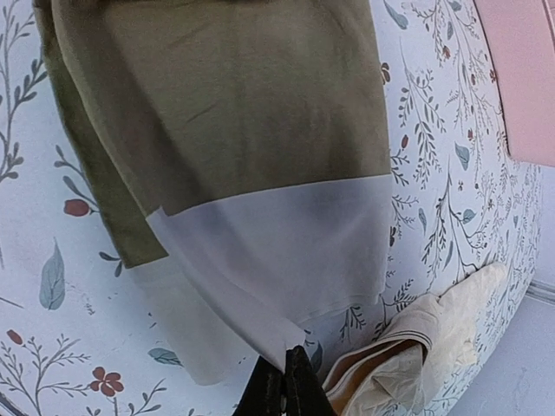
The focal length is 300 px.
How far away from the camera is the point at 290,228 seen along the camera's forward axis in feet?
0.459

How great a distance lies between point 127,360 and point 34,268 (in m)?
0.060

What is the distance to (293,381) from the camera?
6.9 cm

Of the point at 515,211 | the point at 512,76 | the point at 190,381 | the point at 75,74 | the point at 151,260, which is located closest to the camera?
the point at 75,74

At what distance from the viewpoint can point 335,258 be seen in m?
0.155

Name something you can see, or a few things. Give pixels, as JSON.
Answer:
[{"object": "pale peach underwear", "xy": [434, 342]}]

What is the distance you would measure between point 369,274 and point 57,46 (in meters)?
0.191

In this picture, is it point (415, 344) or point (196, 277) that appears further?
point (415, 344)

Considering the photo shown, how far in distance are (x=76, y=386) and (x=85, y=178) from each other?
101 millimetres

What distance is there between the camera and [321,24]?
0.127 metres

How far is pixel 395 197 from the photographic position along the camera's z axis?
0.590 ft

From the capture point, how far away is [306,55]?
12.8cm

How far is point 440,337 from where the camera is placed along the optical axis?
0.221 metres

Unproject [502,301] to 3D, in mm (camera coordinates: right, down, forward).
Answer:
(366, 156, 370)

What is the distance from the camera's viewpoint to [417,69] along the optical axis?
6.94 inches

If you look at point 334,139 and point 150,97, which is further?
point 334,139

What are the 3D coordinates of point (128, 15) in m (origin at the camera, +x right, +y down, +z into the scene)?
(-0.059, -0.074, 0.088)

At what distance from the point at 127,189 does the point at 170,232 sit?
2.4cm
